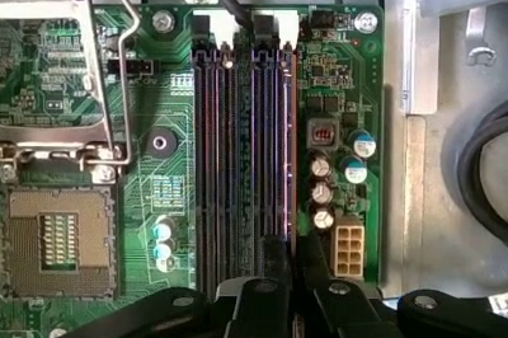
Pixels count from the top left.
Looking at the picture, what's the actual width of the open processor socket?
1.6 in
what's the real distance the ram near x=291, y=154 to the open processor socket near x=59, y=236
3.6 in
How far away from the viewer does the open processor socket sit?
7.3 in
